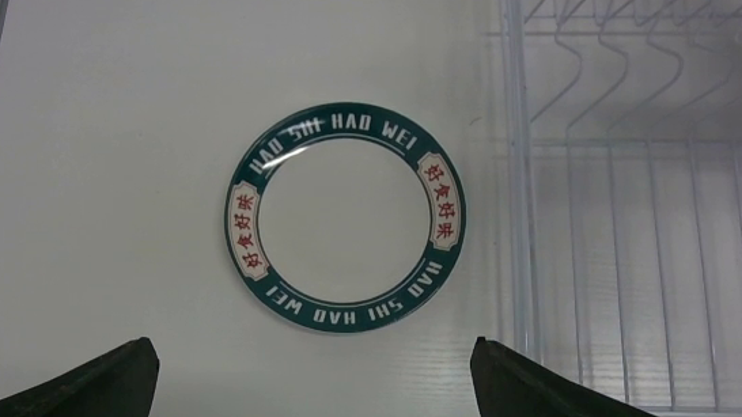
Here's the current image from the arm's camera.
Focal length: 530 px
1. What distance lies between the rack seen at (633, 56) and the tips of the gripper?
42.9 centimeters
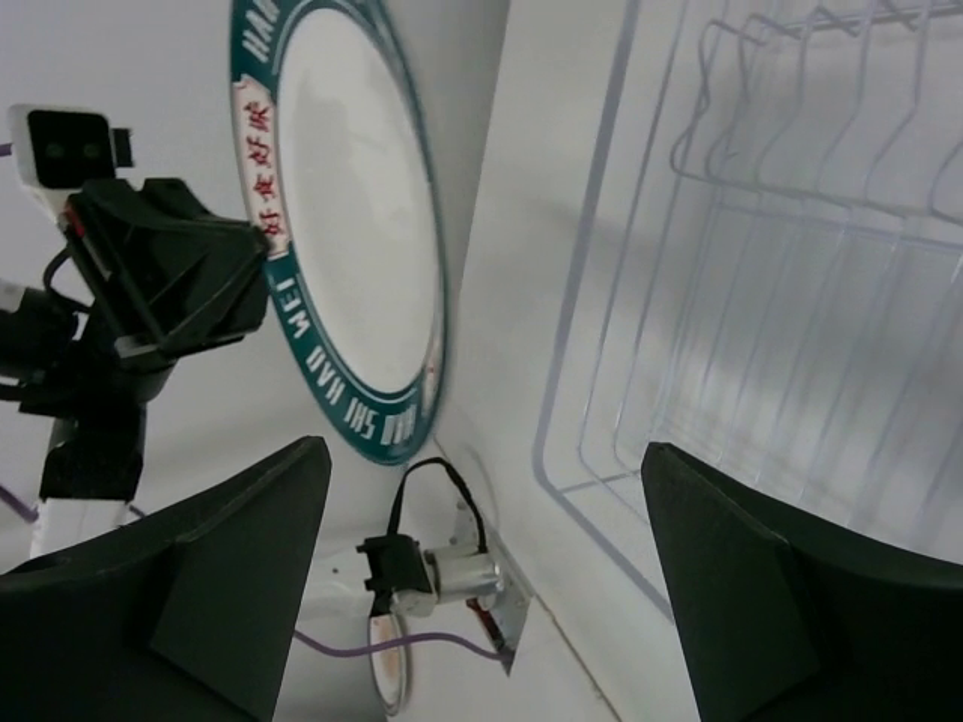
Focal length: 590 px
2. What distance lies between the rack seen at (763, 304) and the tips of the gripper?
31.0 centimeters
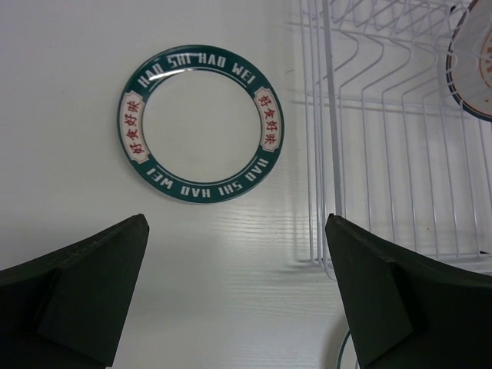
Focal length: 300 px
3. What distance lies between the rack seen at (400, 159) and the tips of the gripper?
32.3 centimeters
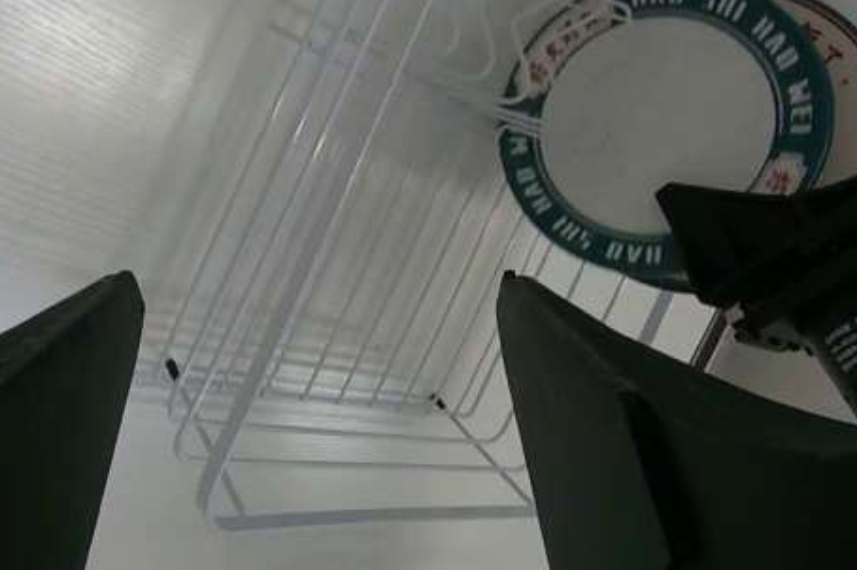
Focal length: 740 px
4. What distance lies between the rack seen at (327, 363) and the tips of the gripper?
34.6 centimeters
